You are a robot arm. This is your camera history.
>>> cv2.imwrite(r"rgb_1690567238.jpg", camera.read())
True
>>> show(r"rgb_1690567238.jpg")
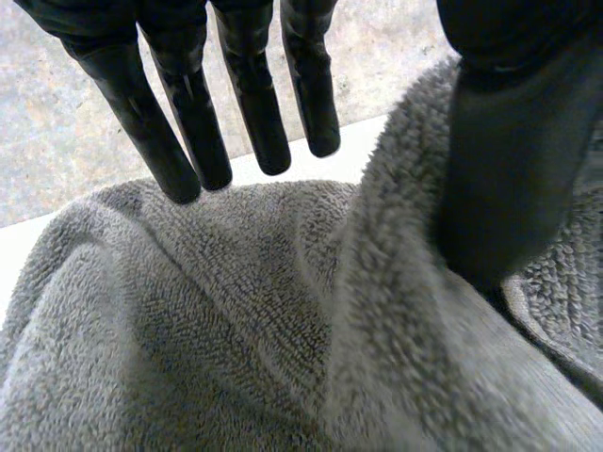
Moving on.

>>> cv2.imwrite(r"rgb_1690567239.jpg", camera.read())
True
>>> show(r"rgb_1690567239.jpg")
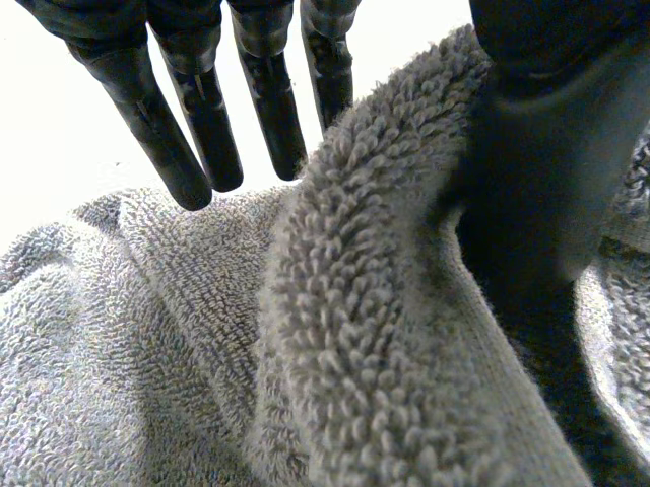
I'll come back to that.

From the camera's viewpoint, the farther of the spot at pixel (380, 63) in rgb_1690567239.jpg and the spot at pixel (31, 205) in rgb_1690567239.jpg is the spot at pixel (380, 63) in rgb_1690567239.jpg.
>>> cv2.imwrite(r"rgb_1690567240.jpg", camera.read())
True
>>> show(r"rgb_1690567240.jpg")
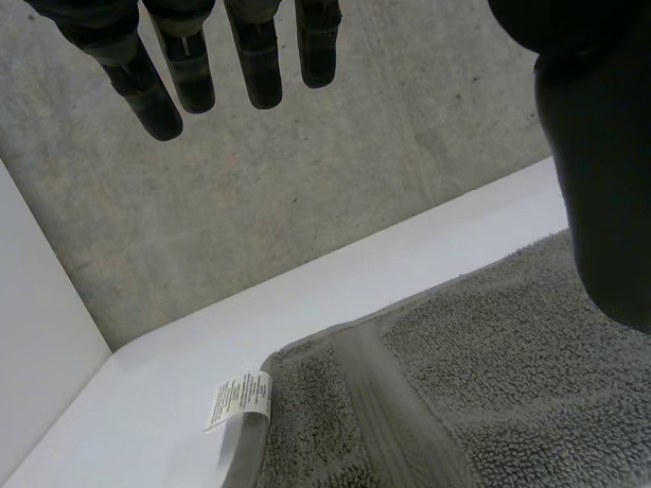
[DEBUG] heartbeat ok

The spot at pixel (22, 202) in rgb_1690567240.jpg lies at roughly 594 millimeters from the camera.
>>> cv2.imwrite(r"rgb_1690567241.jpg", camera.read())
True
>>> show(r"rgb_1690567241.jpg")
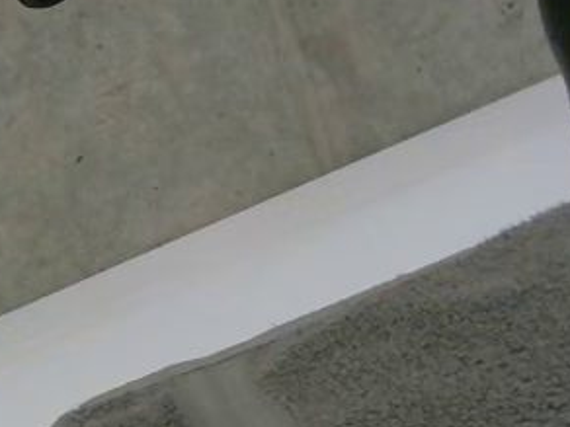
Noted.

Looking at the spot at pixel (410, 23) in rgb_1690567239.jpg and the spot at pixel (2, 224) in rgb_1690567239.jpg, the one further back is the spot at pixel (410, 23) in rgb_1690567239.jpg.
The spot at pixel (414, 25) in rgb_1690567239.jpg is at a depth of 728 millimeters.
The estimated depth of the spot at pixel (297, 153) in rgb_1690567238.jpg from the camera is 628 millimeters.
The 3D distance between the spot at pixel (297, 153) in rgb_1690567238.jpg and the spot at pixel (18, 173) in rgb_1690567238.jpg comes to 445 millimeters.
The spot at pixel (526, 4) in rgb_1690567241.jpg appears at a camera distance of 764 millimeters.
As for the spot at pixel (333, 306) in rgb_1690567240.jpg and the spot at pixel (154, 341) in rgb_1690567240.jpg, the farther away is the spot at pixel (154, 341) in rgb_1690567240.jpg.
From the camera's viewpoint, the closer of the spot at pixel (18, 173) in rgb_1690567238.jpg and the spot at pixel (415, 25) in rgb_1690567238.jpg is the spot at pixel (18, 173) in rgb_1690567238.jpg.
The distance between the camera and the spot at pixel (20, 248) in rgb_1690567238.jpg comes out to 479 millimeters.
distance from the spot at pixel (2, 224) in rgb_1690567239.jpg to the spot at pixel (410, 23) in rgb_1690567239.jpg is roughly 744 millimeters
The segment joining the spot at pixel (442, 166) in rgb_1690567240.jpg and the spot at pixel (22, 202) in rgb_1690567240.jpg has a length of 636 millimeters.
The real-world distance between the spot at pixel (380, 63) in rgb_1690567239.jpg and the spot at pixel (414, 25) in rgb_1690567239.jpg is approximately 100 millimeters.
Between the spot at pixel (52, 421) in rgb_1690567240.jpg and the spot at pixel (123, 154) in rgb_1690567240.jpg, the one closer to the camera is the spot at pixel (52, 421) in rgb_1690567240.jpg.
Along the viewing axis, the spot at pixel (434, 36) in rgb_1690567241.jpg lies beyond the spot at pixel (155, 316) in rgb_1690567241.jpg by 241 millimeters.
